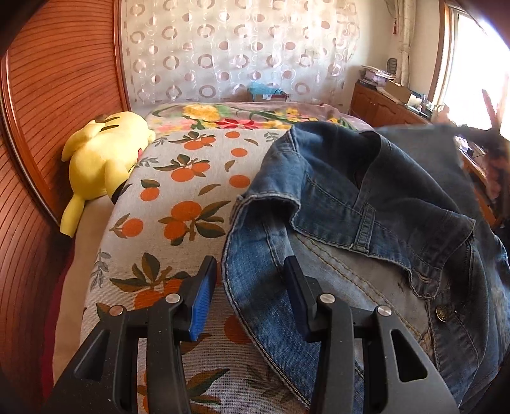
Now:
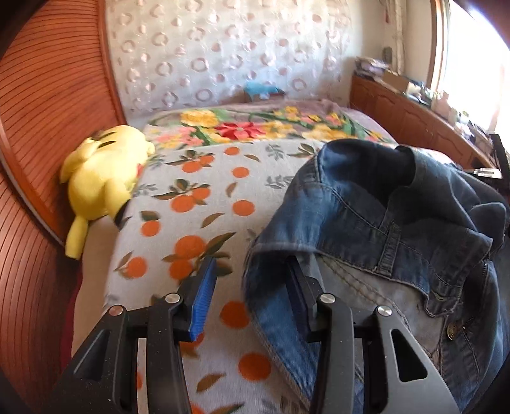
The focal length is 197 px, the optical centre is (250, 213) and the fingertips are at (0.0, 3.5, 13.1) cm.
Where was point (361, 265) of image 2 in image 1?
[337, 242]
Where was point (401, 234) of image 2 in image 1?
[375, 215]
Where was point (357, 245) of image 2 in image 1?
[331, 223]
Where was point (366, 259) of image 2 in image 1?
[341, 237]
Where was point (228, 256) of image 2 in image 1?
[222, 220]
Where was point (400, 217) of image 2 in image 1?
[374, 199]
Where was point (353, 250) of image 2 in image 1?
[327, 228]
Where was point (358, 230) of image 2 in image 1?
[331, 209]
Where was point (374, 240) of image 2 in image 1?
[349, 219]
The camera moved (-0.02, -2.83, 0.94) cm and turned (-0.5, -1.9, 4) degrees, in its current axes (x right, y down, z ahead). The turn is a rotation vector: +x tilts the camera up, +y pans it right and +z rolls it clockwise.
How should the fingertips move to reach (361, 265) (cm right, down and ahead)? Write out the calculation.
In image 1: (337, 242)
Lens distortion: too large to triangulate
Depth by eye ≈ 13.6 cm
Right of the camera ≈ 9.0 cm
Down from the camera ≈ 4.2 cm
From the fingertips = (right, down, depth) - fingertips = (9.0, 4.2, 13.6) - (0.0, 3.5, 13.1) = (9.0, 0.7, 0.5) cm
Would closing now pinch that exact spot? no
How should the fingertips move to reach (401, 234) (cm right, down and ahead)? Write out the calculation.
In image 1: (375, 215)
Lens distortion: too large to triangulate
Depth by eye ≈ 14.2 cm
Right of the camera ≈ 14.0 cm
Down from the camera ≈ 2.0 cm
From the fingertips = (right, down, depth) - fingertips = (14.0, 2.0, 14.2) - (0.0, 3.5, 13.1) = (14.0, -1.5, 1.1) cm
Would closing now pinch that exact spot? no
